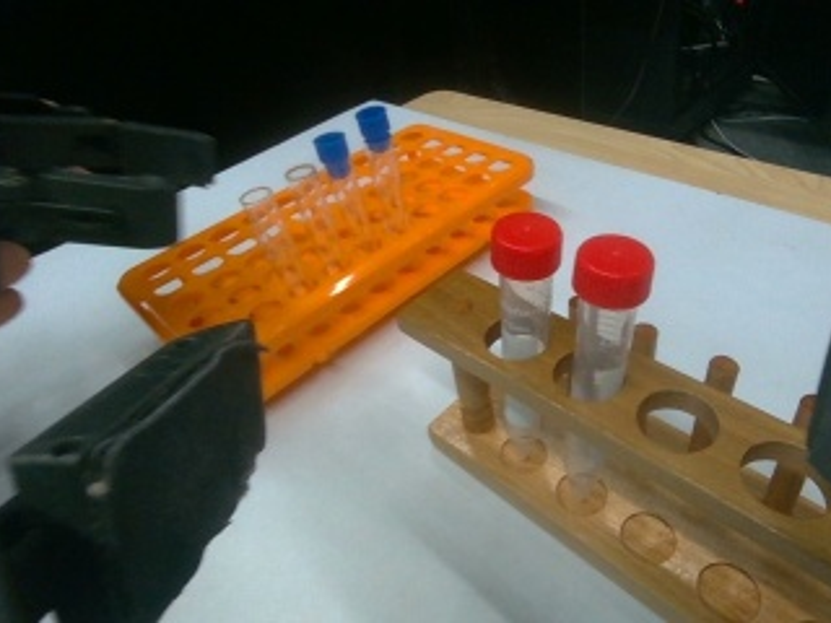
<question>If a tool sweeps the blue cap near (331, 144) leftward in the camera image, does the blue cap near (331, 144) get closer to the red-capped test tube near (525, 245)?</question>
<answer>No.</answer>
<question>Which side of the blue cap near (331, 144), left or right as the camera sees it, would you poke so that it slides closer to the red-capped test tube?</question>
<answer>Left.</answer>
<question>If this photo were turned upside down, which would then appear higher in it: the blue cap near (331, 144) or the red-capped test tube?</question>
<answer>The red-capped test tube.</answer>
